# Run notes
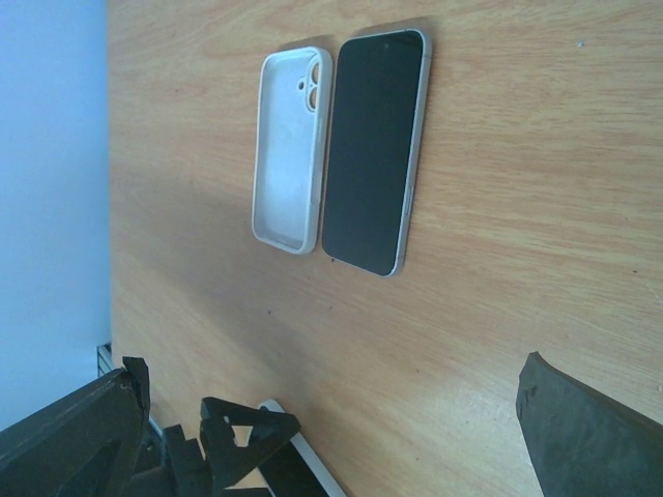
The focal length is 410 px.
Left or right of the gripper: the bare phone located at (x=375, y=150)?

right

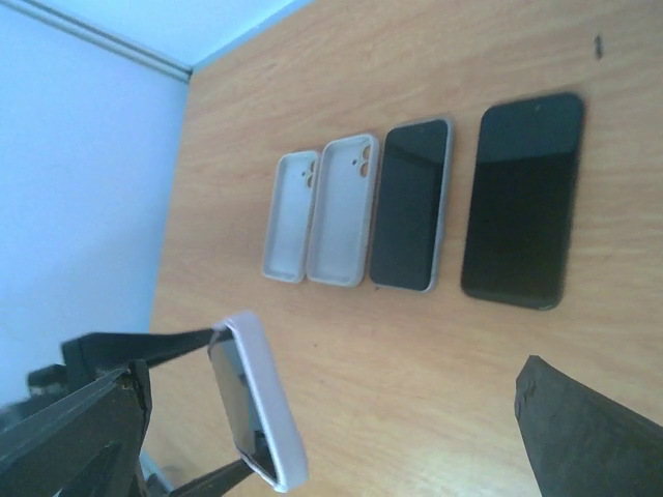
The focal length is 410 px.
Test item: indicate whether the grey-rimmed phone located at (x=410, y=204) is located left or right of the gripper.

right

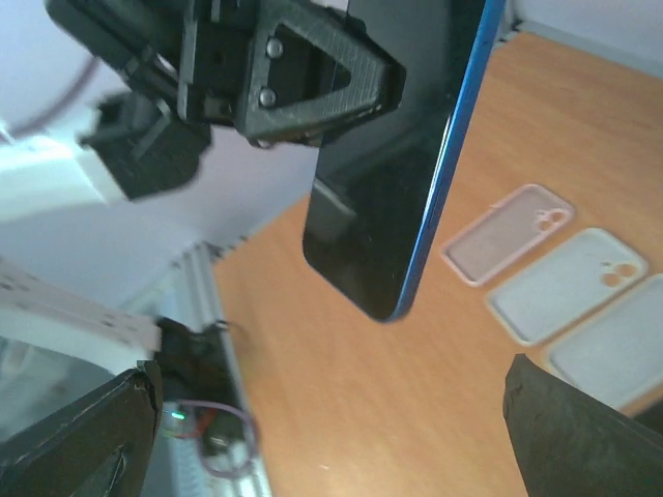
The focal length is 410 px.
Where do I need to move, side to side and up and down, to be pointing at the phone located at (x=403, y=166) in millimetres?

25 millimetres to the right, 35 millimetres up

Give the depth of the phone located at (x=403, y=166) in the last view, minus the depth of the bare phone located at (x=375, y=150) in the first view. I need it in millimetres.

-112 millimetres

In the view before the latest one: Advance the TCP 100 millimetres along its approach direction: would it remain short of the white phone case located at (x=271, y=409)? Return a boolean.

false

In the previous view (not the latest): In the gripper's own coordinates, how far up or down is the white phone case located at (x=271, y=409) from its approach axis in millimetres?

68 millimetres down

